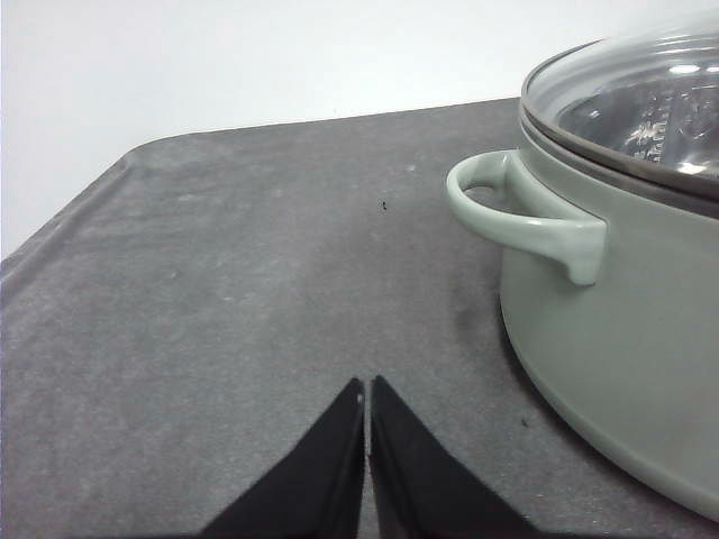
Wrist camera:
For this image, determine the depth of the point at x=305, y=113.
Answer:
Looks like 0.713 m.
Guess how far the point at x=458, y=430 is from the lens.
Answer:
The camera is 0.258 m from the point at x=458, y=430.
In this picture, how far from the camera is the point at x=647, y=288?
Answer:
It's about 0.161 m away.
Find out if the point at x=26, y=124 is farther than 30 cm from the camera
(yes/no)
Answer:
yes
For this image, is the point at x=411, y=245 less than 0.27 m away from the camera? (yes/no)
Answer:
no
